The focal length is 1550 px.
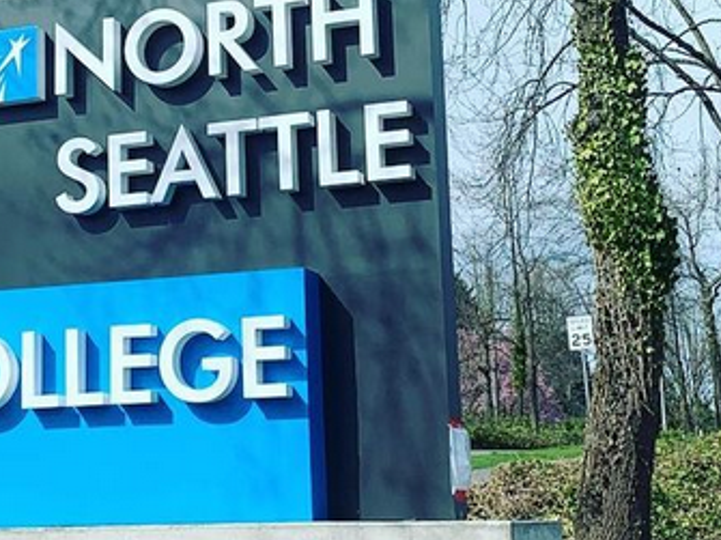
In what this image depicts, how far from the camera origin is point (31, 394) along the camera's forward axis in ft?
26.0

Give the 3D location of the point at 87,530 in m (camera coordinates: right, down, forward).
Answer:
(-1.32, 1.26, 7.47)

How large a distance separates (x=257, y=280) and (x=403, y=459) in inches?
43.6

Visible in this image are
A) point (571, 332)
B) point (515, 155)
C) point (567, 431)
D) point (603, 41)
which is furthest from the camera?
point (567, 431)

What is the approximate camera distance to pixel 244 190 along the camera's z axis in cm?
801

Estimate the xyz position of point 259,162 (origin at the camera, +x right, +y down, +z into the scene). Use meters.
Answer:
(-0.52, -0.56, 8.06)

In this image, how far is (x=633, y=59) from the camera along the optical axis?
11792mm

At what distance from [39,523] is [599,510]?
17.1 ft

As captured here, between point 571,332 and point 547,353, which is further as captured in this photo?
point 547,353

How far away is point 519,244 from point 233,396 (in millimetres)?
44085

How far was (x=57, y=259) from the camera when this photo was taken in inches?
328

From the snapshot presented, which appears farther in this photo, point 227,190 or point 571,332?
point 571,332

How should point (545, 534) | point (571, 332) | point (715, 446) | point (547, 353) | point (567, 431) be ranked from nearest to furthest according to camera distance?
point (545, 534)
point (571, 332)
point (715, 446)
point (567, 431)
point (547, 353)

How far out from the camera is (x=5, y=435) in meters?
7.98

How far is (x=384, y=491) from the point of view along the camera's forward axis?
7.57 metres

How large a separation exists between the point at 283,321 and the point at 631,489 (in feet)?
16.5

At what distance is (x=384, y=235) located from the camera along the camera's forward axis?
7790 mm

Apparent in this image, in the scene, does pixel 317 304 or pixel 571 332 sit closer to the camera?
pixel 317 304

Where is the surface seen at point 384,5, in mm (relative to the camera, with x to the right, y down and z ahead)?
(122, -1357, 7970)

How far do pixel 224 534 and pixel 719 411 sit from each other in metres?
39.2

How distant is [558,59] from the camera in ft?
45.5

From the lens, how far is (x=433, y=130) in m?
7.83

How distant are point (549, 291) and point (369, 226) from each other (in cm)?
5552
